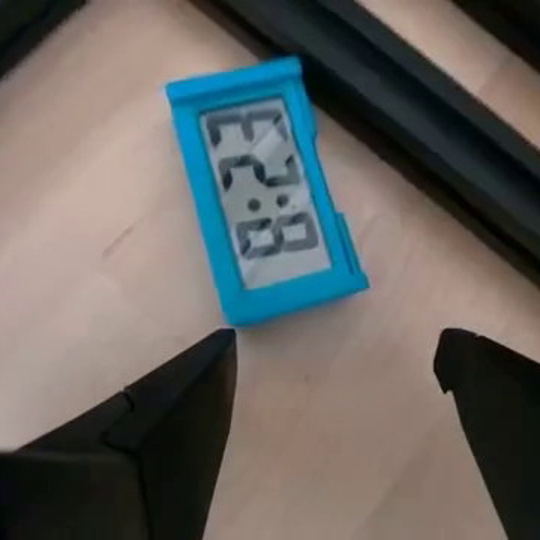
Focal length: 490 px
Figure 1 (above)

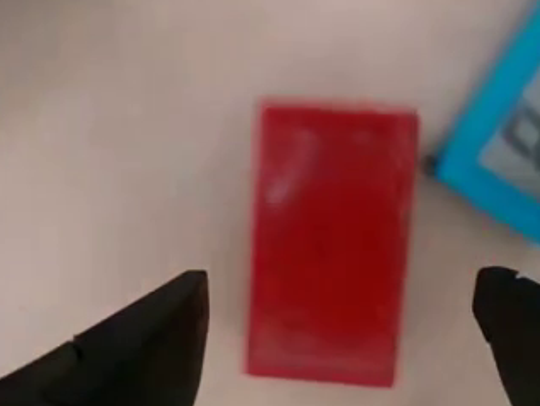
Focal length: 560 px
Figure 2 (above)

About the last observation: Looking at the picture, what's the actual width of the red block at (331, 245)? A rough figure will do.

roughly 3 cm

